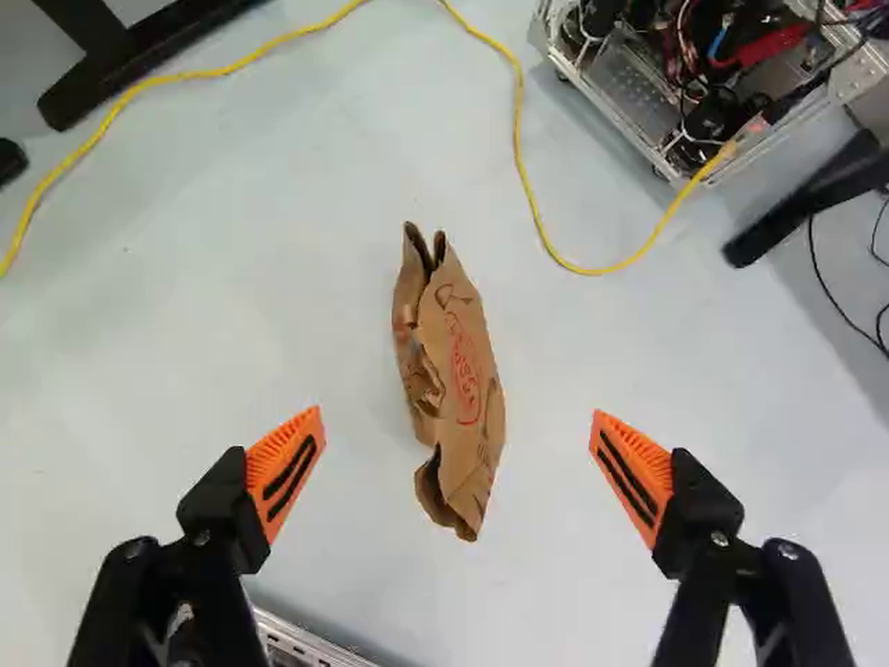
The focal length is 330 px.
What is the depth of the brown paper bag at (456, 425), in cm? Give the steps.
Real size: about 32.9 cm
Edges: (432, 254), (473, 539)
Size in pixels = sqrt((473 - 432)^2 + (539 - 254)^2) = 288 px
Depth = focal length * real size / size in pixels = 330 * 32.9 / 288 = 37.7 cm
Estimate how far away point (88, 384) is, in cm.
63.5
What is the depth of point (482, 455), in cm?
50.0
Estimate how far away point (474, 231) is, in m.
0.728
